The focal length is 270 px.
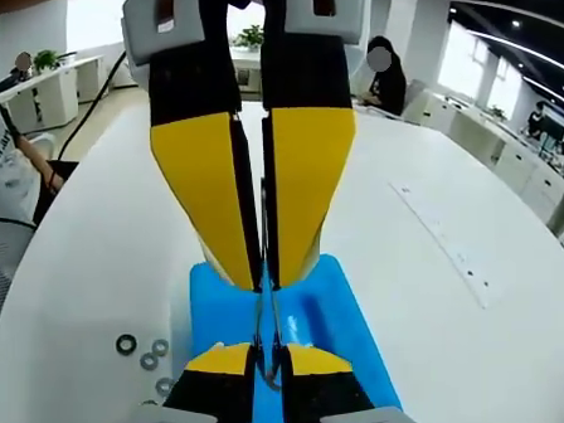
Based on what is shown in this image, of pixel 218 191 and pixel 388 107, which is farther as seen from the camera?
pixel 388 107

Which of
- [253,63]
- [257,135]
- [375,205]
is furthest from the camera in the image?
[253,63]

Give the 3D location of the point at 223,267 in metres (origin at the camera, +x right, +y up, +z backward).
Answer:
(-0.015, -0.015, -0.068)

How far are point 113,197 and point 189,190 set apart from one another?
33.7 cm

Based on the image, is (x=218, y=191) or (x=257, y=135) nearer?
(x=218, y=191)

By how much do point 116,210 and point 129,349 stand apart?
196mm

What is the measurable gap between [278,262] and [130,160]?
1.442ft

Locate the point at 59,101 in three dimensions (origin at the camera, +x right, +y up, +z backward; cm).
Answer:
(-263.2, 138.3, -215.9)

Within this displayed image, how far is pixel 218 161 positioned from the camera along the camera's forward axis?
6.2 cm

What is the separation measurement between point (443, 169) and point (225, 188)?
2.285 ft

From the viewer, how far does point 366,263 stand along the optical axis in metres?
0.296

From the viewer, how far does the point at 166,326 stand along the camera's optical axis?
0.646 feet

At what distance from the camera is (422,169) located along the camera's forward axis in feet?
1.842

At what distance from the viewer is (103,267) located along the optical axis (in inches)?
9.02

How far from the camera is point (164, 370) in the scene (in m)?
0.166

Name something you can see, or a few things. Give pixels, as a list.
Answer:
- thin metal tweezers (267,319)

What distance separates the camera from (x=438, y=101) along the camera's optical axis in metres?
2.696

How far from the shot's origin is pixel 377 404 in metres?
0.137
